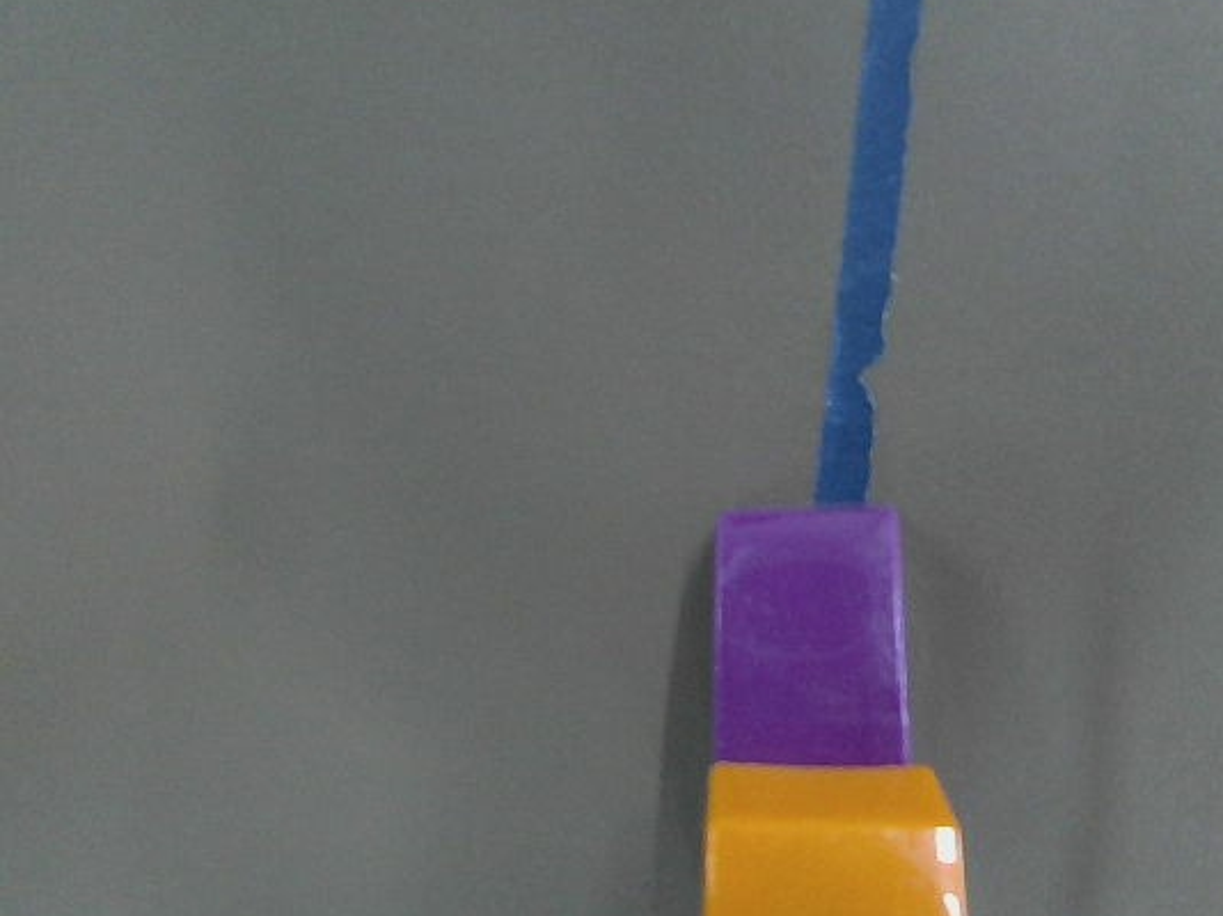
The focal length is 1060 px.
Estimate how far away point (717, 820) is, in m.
0.131
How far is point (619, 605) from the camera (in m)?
0.202
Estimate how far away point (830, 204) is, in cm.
19.6
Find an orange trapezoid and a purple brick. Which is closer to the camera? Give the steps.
Orange trapezoid: at (830, 898), depth ~ 12.7 cm
Purple brick: at (807, 633), depth ~ 17.0 cm
Depths: 12.7 < 17.0
Closer to the camera: orange trapezoid
